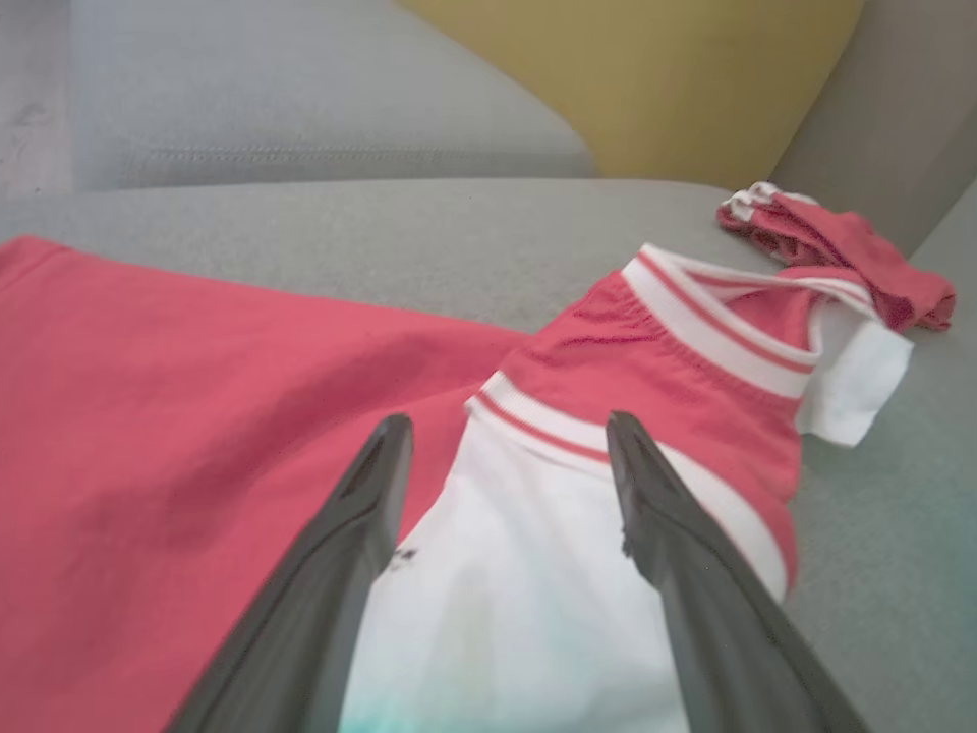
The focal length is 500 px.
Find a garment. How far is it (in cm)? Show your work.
Pixel: (807, 235)
Endpoints: (741, 191), (951, 316)
Size in pixels = √((951 − 741)² + (316 − 191)²) = 244 px
Real size ≈ 19.0 cm
Depth = focal length × real size / size in pixels = 500 × 19.0 / 244 = 38.9 cm
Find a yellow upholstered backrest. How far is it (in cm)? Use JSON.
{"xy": [681, 79], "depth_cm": 59.4}
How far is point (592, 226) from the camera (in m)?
0.349
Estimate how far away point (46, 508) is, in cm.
12.7
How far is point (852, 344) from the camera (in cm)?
21.3
